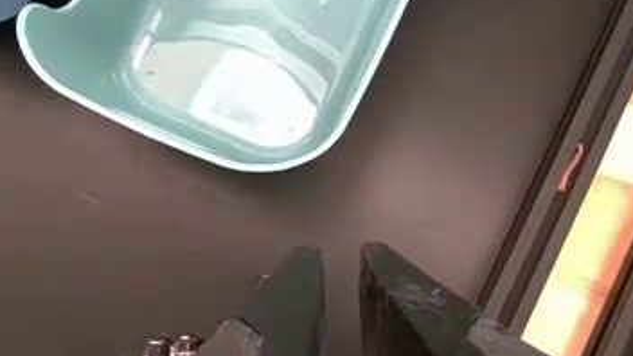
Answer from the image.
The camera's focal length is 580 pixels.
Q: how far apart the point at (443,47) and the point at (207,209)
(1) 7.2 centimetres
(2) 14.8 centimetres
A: 2
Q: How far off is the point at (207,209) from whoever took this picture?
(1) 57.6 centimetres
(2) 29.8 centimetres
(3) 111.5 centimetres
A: 2
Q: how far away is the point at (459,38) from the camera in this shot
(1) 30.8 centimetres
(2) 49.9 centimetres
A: 1
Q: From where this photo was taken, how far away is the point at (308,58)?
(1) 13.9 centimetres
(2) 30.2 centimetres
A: 2
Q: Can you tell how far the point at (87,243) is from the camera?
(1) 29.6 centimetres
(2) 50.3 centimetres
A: 1
